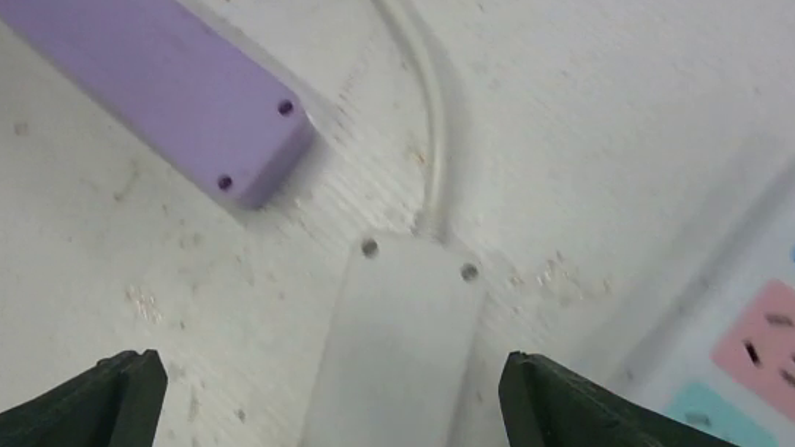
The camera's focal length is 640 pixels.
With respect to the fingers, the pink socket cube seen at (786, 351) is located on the right.
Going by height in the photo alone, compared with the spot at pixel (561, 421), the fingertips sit higher.
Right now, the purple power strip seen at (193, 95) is 14.1 cm from the gripper tips.
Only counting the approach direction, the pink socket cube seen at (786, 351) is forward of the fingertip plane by 3.3 cm.
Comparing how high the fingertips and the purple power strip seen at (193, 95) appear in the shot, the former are lower.
